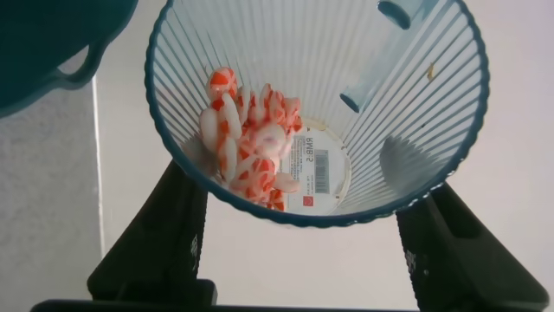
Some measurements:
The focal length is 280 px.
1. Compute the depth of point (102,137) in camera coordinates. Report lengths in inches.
~16.1 in
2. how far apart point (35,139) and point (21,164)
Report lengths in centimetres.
~2.7 cm
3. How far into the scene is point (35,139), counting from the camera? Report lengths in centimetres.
~27.4 cm
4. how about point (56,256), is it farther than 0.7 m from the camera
no
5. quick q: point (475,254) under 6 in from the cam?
yes
